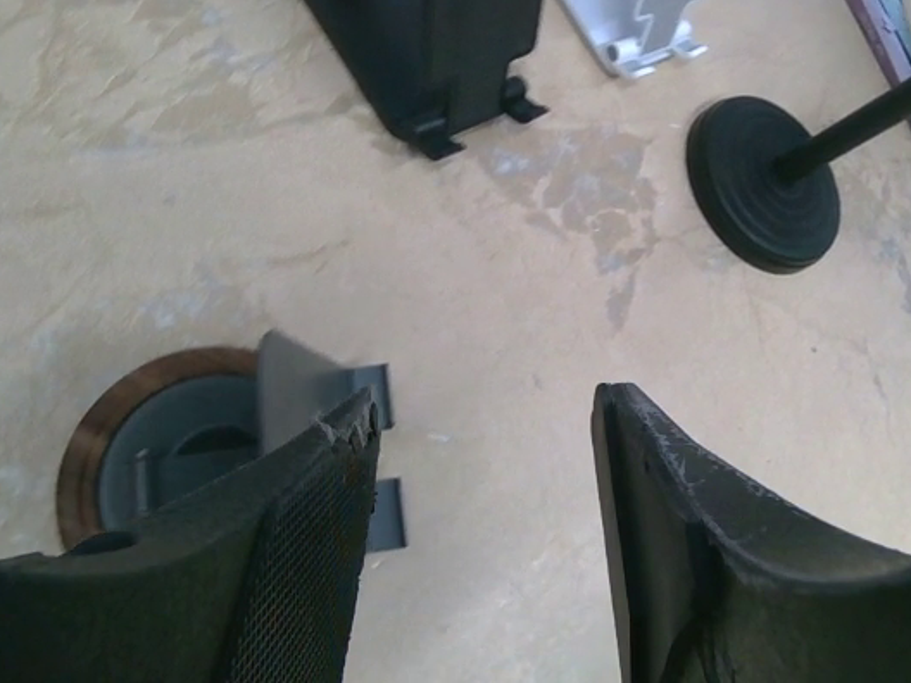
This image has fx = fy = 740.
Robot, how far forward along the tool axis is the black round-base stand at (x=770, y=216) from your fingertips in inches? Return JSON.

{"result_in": 8.9}

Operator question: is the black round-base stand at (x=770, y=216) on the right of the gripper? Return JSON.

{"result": true}

